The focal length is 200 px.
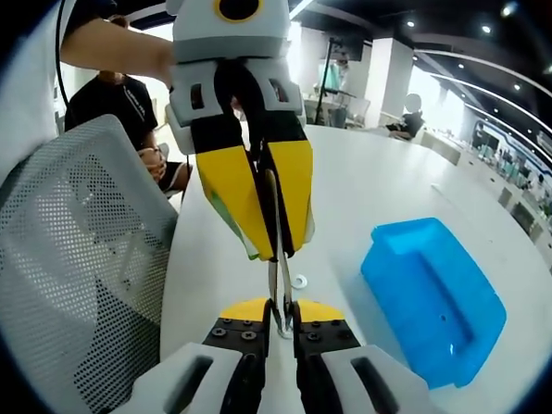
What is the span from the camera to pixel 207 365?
0.05 m

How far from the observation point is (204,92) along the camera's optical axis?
8.7 centimetres

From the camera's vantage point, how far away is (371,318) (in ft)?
0.46

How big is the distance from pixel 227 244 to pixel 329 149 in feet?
1.30

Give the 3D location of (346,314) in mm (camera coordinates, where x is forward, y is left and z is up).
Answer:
(144, -61, -94)

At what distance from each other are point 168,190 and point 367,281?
86.8 centimetres

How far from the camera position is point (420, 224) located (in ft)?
0.59

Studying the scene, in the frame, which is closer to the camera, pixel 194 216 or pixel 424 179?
pixel 194 216

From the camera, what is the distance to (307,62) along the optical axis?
110.38 inches

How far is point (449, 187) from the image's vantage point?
42.5 cm

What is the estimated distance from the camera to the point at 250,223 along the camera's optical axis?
7.5cm

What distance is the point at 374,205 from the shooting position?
11.49 inches

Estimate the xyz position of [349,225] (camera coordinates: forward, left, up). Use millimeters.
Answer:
(245, -97, -24)

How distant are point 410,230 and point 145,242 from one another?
0.959 feet

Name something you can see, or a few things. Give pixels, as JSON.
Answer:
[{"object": "mesh chair", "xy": [69, 264]}, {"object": "metal tweezers", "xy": [279, 285]}]

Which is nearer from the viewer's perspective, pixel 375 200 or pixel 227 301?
pixel 227 301

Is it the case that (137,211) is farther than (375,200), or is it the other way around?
(375,200)

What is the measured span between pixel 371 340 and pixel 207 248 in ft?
0.60
